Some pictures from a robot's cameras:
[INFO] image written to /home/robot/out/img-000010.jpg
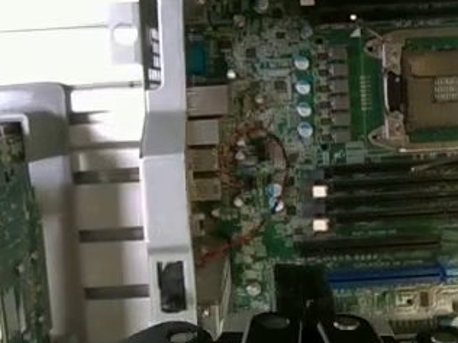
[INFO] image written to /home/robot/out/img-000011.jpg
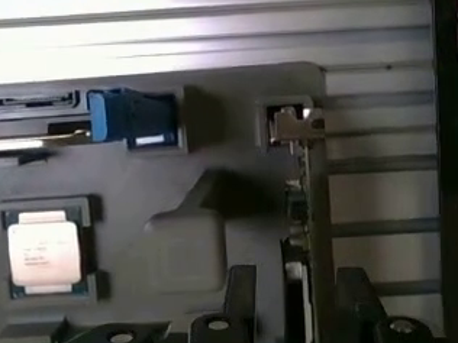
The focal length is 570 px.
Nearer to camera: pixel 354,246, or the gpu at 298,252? The gpu at 298,252.
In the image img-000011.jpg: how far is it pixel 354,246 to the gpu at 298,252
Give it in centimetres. 9.0 cm.
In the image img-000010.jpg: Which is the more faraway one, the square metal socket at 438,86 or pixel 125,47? The square metal socket at 438,86.
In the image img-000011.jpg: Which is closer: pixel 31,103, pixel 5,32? Pixel 31,103.
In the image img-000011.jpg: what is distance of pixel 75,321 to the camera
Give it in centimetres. 36.6 cm.
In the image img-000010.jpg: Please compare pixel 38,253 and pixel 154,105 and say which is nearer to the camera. Pixel 154,105.
